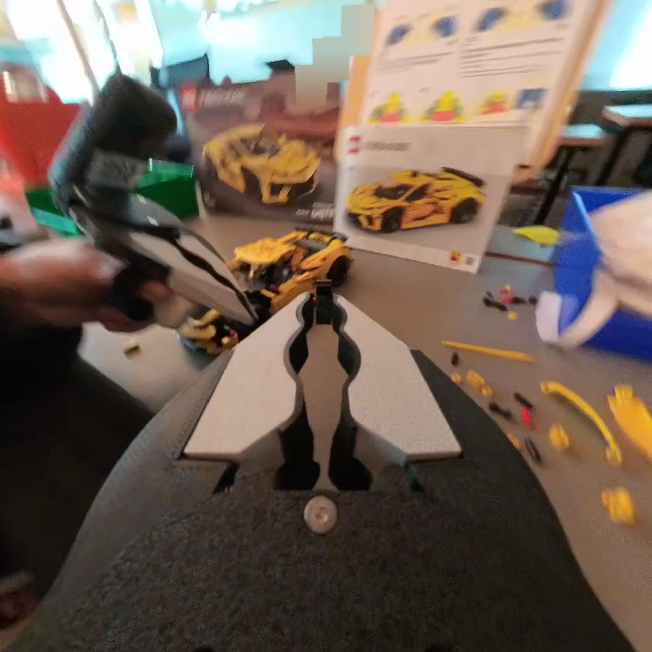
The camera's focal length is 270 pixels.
Compute the depth of the spot at (425, 135) in camera coordinates. Answer: about 40.6 centimeters
What distance separates the spot at (602, 436) from the spot at (603, 320)? Answer: about 10.6 centimeters
Quick check: how far is the spot at (498, 466) from the spot at (492, 447)? Answer: about 0.5 centimeters
Range to the spot at (602, 436)? Answer: about 21.6 centimeters
